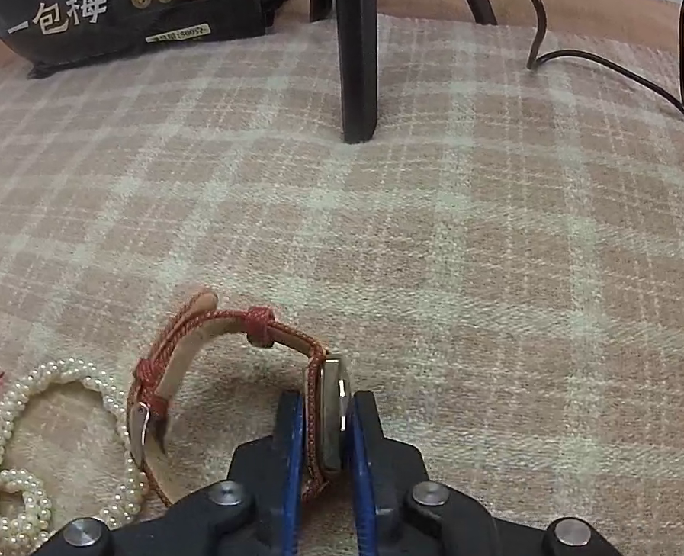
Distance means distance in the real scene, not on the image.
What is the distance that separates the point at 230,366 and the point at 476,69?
182 millimetres

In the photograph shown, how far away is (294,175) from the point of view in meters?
0.184

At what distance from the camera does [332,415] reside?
0.352 feet

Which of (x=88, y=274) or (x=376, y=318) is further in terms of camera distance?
(x=88, y=274)

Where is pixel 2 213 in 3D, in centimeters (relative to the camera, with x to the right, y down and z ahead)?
(-18.4, -3.6, 20.5)

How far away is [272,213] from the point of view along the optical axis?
0.566 ft

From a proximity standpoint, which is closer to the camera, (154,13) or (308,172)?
(308,172)

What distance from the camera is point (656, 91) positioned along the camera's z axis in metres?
0.185

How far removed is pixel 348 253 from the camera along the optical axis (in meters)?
0.157

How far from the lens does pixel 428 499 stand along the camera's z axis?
76 millimetres

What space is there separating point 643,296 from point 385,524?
11.5 cm

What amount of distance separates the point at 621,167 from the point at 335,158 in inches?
4.71

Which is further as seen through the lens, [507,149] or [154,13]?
[154,13]

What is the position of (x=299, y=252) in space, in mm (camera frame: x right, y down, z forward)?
(-15, -9, 160)

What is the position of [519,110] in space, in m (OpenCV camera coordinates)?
(0.080, -0.075, 0.190)

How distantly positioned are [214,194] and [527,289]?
0.409 ft

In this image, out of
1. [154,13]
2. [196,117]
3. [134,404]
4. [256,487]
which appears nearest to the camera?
[256,487]

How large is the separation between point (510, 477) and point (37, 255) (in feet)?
0.672

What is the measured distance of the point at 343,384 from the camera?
0.113 m

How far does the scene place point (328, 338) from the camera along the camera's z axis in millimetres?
141

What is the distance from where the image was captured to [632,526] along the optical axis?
0.308 feet

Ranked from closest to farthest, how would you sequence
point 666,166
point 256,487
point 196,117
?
point 256,487, point 666,166, point 196,117

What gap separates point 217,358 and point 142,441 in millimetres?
39
